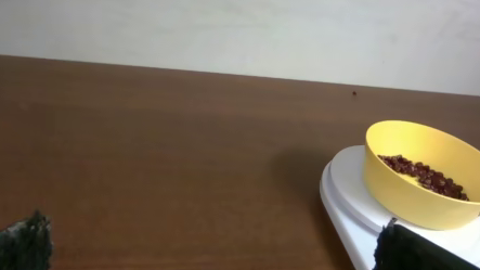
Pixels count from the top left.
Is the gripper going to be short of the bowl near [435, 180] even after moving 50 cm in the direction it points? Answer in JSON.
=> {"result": false}
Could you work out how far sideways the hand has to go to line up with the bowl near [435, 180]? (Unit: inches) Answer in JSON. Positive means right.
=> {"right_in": 8.5}
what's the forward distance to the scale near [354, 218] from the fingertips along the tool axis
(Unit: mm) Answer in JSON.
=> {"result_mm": 174}
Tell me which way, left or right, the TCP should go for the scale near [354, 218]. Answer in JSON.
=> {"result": "right"}
